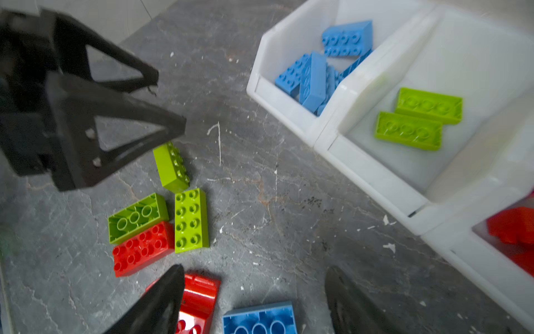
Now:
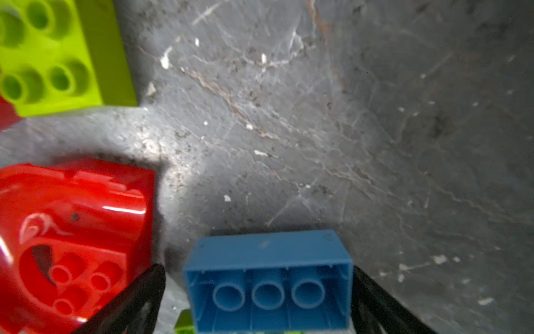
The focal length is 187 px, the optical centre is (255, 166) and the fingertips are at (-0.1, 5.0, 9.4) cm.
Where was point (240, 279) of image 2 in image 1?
[247, 323]
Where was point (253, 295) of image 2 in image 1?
[252, 332]
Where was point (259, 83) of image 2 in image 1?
[253, 235]
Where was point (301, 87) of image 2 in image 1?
[268, 235]
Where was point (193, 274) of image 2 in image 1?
[226, 320]
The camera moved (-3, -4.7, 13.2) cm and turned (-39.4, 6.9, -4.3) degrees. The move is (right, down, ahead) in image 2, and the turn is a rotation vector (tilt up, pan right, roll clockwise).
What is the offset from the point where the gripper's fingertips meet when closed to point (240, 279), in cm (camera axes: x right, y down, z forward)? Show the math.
In image 1: (247, 323)
Lens distortion: small
Corrected for the turn = (247, 323) rotated by (39.4, -6.9, 4.3) degrees = (223, 167)
Disparity in y = 167 − 279 = -112 px
Pixels from centre = 167 − 166 = 1 px
Depth = (focal length × move down − pixels from centre × move ahead) / disparity = (187 × (-4.7) − 1 × 13.2) / (-112) = (-878.9 − 13.2) / (-112) = -892.1 / (-112) = 8.0 cm
Right of the camera ≈ -0.6 cm
Down from the camera ≈ 4.5 cm
Offset = (right, down, depth) − fingertips = (-0.6, 4.5, 8.0) − (-0.1, 5.0, 9.4) = (-0.5, -0.5, -1.4) cm
Would closing now pinch that exact spot? maybe
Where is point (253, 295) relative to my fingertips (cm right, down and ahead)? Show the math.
In image 1: (252, 332)
Lens distortion: small
Corrected for the turn = (252, 332) rotated by (39.4, -6.9, 4.3) degrees = (227, 173)
Disparity in y = 173 − 295 = -122 px
Pixels from centre = 173 − 166 = 7 px
Depth = (focal length × move down − pixels from centre × move ahead) / disparity = (187 × (-4.7) − 7 × 13.2) / (-122) = (-878.9 − 92.4) / (-122) = -971.3 / (-122) = 8.0 cm
Right of the camera ≈ -0.1 cm
Down from the camera ≈ 5.1 cm
Offset = (right, down, depth) − fingertips = (-0.1, 5.1, 8.0) − (-0.1, 5.0, 9.4) = (0.0, 0.1, -1.4) cm
Would closing now pinch that exact spot? yes
